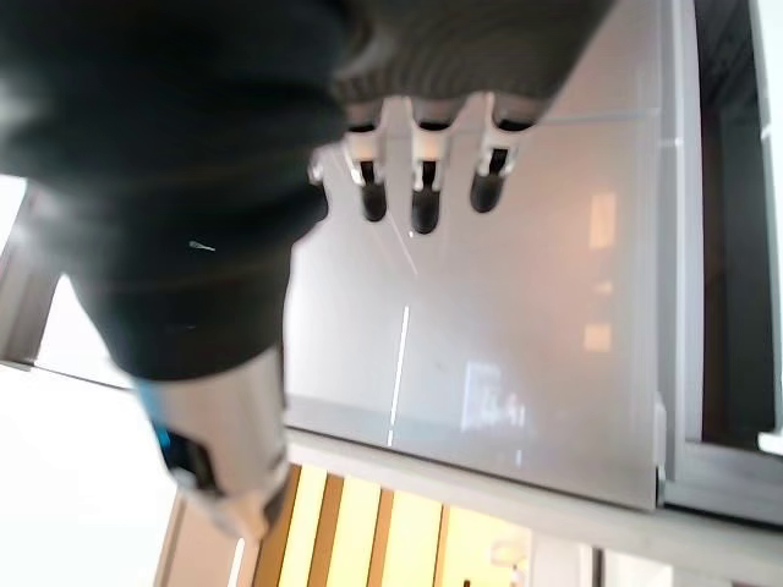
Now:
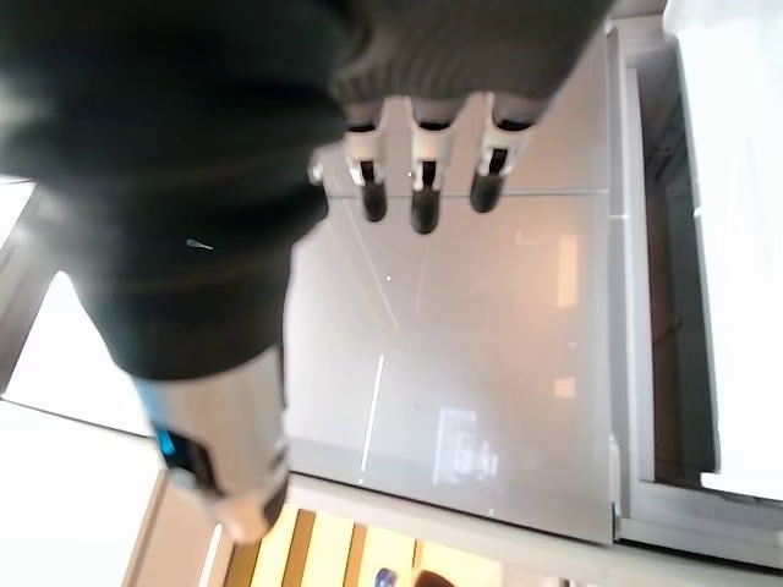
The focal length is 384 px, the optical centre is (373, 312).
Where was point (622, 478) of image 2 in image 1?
[667, 439]
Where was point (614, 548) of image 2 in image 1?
[658, 514]
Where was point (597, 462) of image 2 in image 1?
[639, 422]
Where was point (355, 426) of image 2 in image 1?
[375, 388]
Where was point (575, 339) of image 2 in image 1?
[616, 288]
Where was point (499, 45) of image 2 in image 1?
on the gripper
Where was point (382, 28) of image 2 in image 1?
on the gripper
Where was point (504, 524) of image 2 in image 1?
[534, 487]
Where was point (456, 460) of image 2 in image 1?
[483, 416]
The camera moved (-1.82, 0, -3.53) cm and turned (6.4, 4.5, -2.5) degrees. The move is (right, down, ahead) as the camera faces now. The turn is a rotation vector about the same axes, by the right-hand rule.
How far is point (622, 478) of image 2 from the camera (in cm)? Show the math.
In image 1: (667, 439)
Lens distortion: small
With the camera's turn undone = (667, 439) rotated by (-6.4, -4.5, 2.5) degrees = (627, 492)
Shift in y = 492 - 478 = 14 px
Pixels from centre = 492 - 312 = 180 px
Depth = (focal length * move down - pixels from centre * move ahead) / shift = (384 * 0 - 180 * (-3.53)) / 14 = (0 - (-635.4)) / 14 = 635.4 / 14 = 45.4 cm
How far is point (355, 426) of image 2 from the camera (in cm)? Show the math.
In image 1: (375, 388)
Lens distortion: small
With the camera's turn undone = (375, 388) rotated by (-6.4, -4.5, 2.5) degrees = (340, 433)
Shift in x = 340 - 355 = -15 px
Pixels from centre = 340 - 373 = -33 px
Depth = (focal length * move right - pixels from centre * move ahead) / shift = (384 * (-1.82) - (-33) * (-3.53)) / (-15) = (-698.88 - 116.49) / (-15) = -815.37 / (-15) = 54.4 cm
